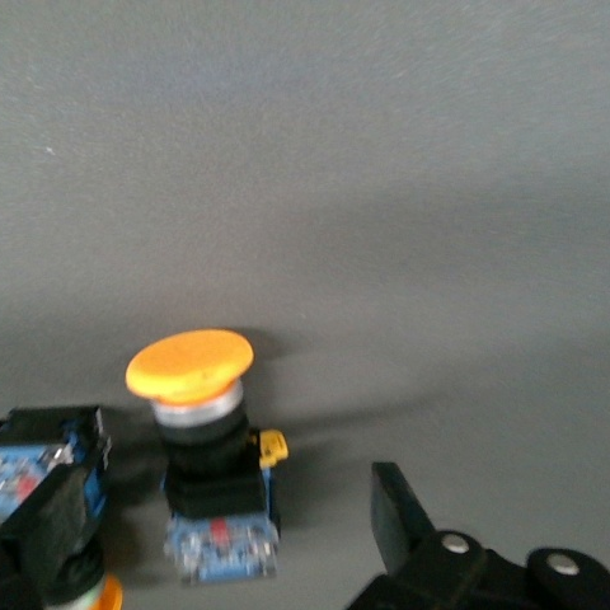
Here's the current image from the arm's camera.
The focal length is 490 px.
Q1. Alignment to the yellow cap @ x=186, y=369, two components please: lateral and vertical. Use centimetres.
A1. left by 1, then up by 4

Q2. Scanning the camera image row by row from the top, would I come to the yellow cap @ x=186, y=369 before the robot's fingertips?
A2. yes

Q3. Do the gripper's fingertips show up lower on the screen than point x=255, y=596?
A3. no

